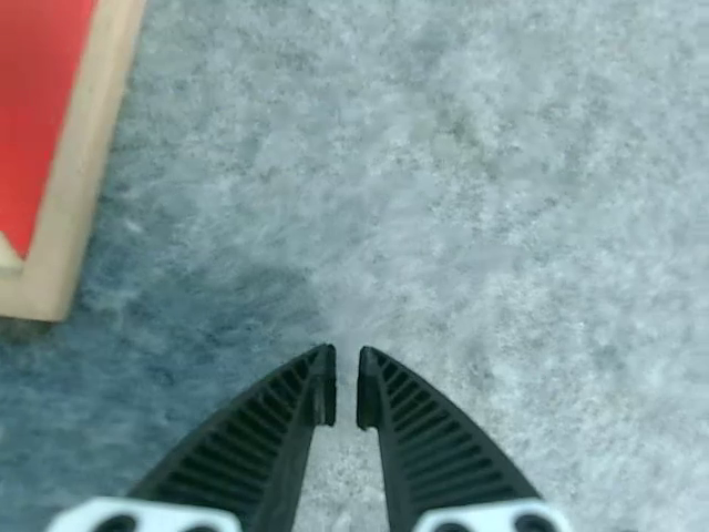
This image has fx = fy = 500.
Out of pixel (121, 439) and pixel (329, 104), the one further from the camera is pixel (329, 104).
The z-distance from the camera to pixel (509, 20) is 16.2 cm.
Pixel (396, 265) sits 14.3 cm from the camera.
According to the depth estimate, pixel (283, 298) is 13.8 cm from the camera.
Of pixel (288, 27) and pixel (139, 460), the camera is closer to pixel (139, 460).
